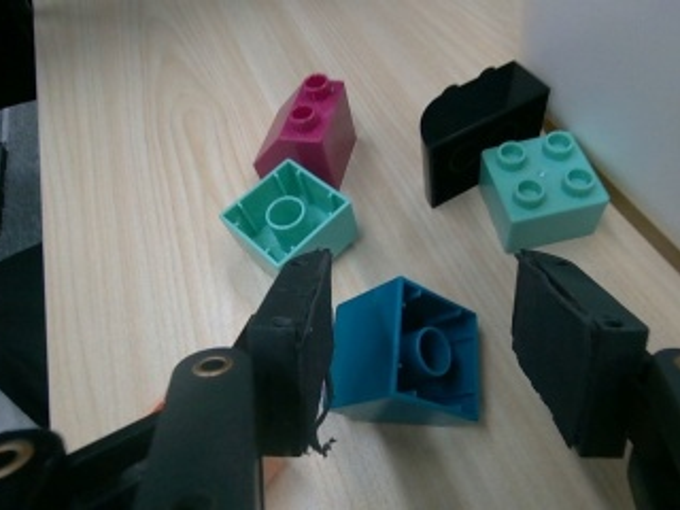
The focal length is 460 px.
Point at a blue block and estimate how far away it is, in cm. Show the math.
Location: (545, 196)
Edges: (532, 139), (555, 240)
Size in pixels = √((555 - 532)² + (240 - 139)²) = 104 px
True size ≈ 3.5 cm
Distance = focal length · true size / size in pixels = 460 · 3.5 / 104 = 15.5 cm
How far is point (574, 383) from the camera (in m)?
0.075
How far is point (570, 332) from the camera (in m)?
0.076
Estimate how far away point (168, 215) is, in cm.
18.4
